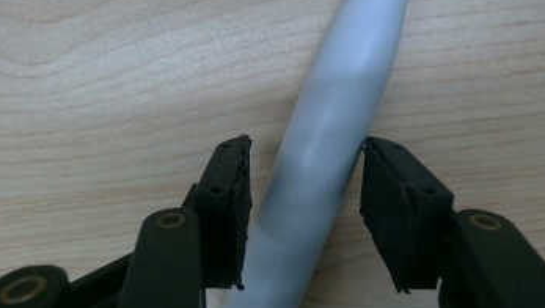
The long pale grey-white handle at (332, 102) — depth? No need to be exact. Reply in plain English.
Roughly 0.10 m from the viewpoint.
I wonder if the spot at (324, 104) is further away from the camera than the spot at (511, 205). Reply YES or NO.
NO
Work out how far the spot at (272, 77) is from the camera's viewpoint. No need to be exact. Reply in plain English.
Looks like 0.12 m.
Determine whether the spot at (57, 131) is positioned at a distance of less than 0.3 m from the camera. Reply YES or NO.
YES
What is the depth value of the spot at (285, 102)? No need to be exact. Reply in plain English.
That's 0.12 m.
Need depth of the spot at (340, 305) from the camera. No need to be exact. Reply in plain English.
I'd say 0.13 m.
